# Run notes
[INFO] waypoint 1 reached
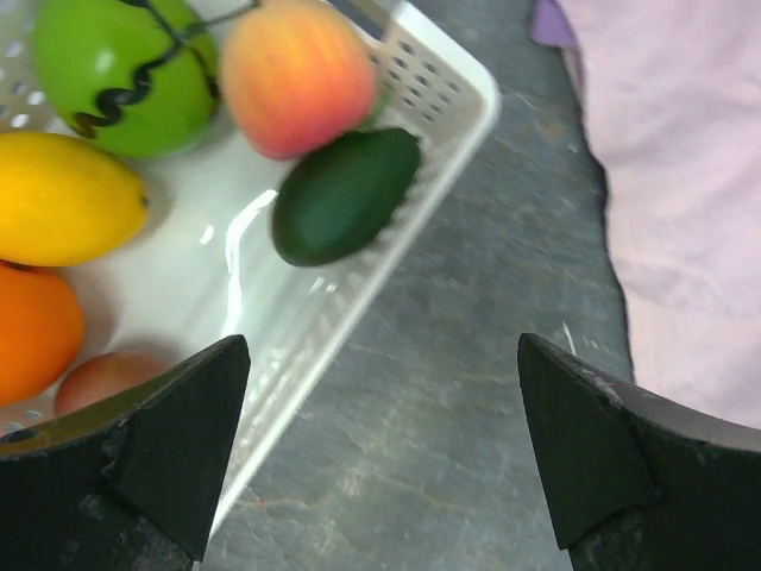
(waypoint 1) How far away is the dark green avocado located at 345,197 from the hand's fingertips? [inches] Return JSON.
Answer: {"value_in": 4.3}
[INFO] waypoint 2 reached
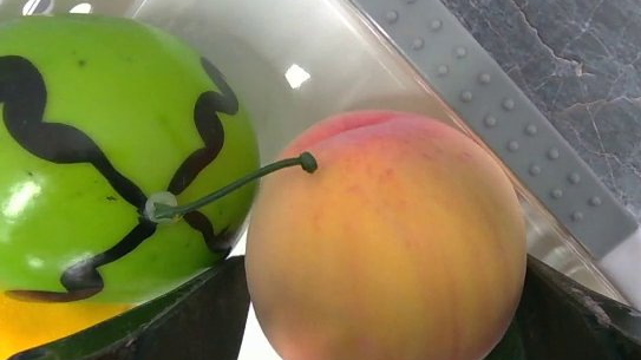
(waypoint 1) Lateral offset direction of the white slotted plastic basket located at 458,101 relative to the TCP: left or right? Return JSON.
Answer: {"value": "right"}
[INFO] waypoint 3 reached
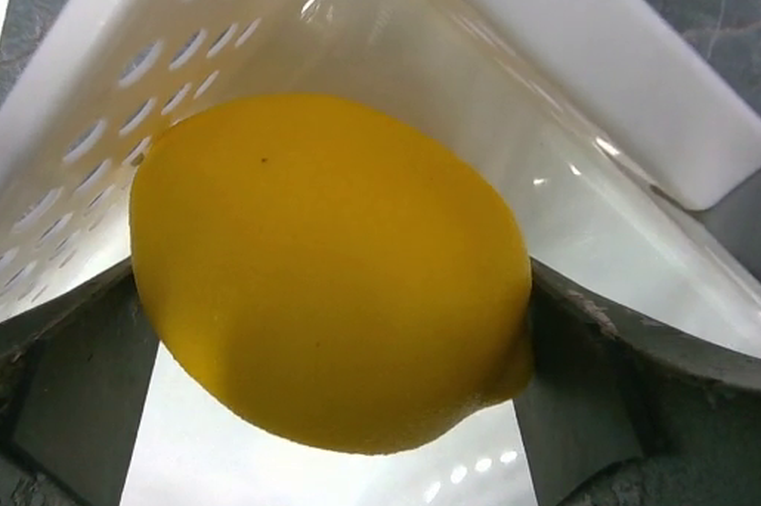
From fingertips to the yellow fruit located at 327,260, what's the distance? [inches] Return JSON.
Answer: {"value_in": 2.0}
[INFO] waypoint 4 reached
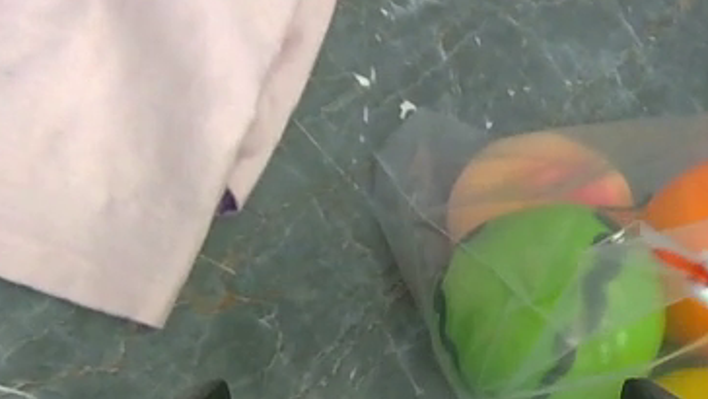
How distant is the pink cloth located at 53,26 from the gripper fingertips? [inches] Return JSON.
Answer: {"value_in": 9.4}
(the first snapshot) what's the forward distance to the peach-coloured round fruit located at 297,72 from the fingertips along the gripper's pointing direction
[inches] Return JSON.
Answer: {"value_in": 4.8}
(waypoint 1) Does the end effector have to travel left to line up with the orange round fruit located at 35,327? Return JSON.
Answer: {"value": true}
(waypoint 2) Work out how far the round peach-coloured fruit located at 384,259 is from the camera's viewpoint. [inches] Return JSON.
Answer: {"value_in": 3.9}
